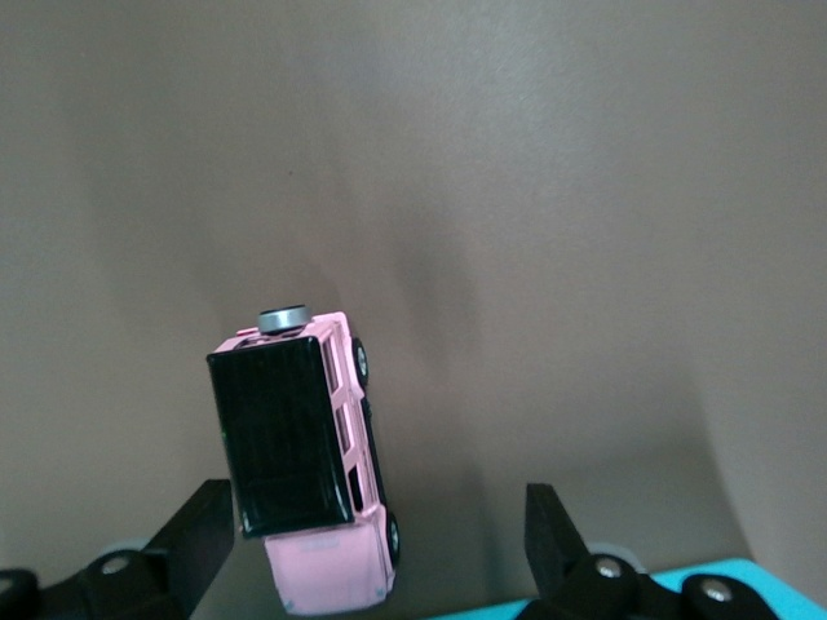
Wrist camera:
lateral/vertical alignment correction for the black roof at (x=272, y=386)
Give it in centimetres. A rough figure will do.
left 3, up 4
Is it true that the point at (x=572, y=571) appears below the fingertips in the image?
yes
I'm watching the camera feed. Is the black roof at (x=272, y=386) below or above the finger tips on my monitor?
above
